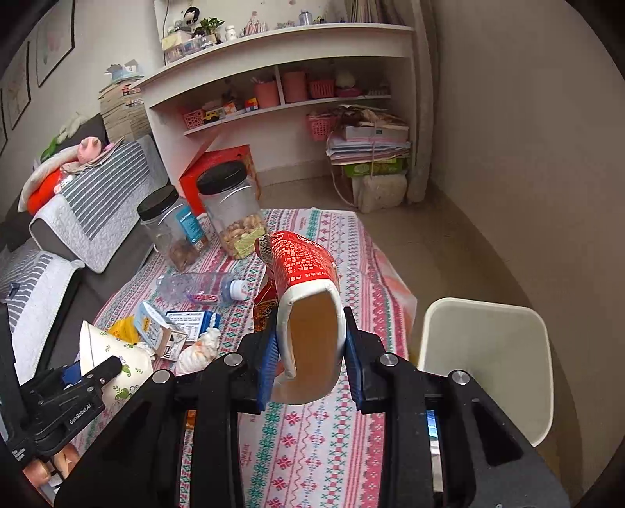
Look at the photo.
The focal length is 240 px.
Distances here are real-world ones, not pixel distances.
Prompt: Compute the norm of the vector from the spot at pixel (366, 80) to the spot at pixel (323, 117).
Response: approx 27.2 centimeters

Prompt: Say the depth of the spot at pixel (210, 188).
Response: Roughly 35.9 centimeters.

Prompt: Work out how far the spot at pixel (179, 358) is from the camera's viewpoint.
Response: I'd estimate 27.1 centimeters.

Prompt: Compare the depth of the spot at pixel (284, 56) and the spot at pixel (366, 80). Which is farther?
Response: the spot at pixel (366, 80)

